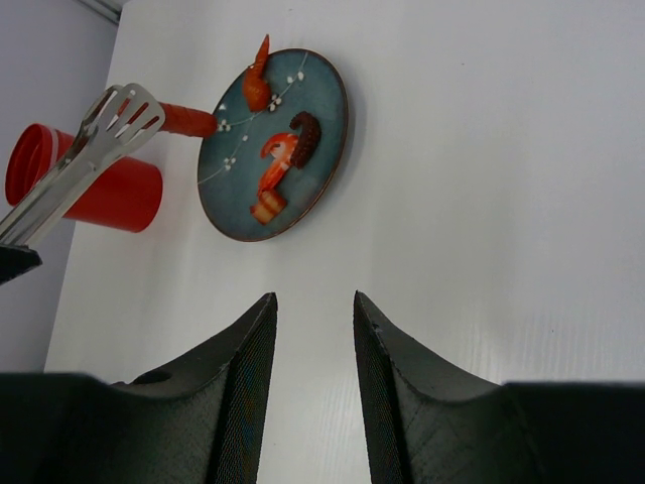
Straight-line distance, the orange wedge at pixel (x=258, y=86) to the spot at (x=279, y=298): 23.3 cm.
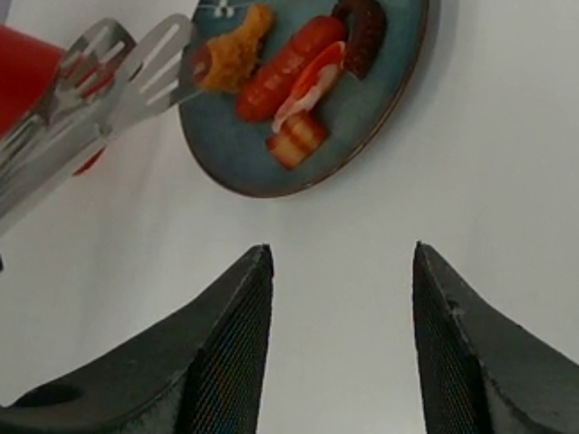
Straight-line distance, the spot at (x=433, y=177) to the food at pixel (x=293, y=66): 11.3 cm.
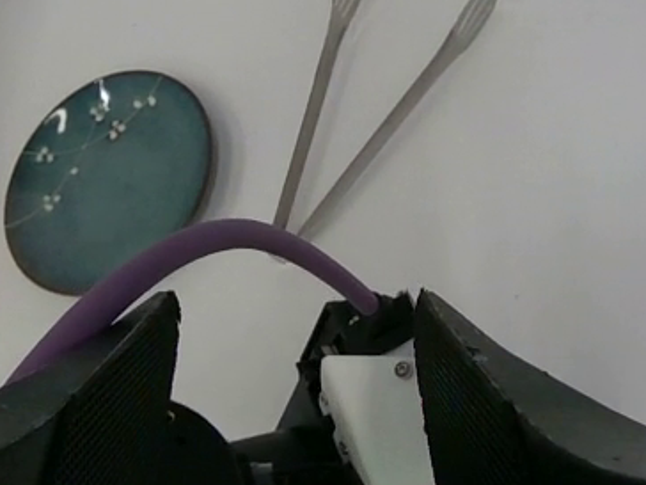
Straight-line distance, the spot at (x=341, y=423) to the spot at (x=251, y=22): 47.3 cm.
